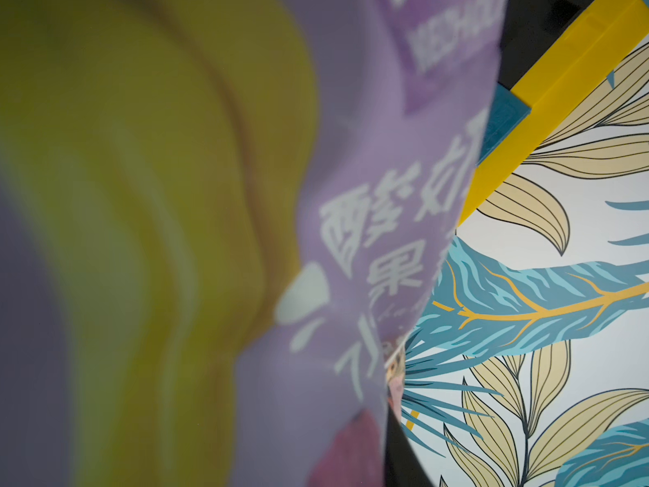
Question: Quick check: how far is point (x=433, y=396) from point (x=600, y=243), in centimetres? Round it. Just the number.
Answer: 41

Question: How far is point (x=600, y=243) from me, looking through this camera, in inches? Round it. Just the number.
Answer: 17

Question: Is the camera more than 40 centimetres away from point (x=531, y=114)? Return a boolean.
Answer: False

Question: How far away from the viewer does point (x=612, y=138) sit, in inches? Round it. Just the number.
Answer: 16

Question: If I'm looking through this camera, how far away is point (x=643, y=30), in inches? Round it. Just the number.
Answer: 9

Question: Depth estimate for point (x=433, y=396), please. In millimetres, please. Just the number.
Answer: 604

